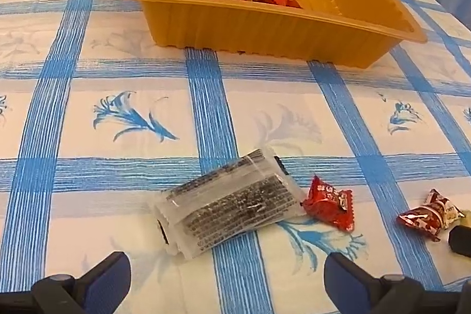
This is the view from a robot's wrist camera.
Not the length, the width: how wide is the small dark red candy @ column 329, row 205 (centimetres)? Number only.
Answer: 2.1
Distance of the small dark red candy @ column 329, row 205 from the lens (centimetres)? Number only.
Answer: 22.6
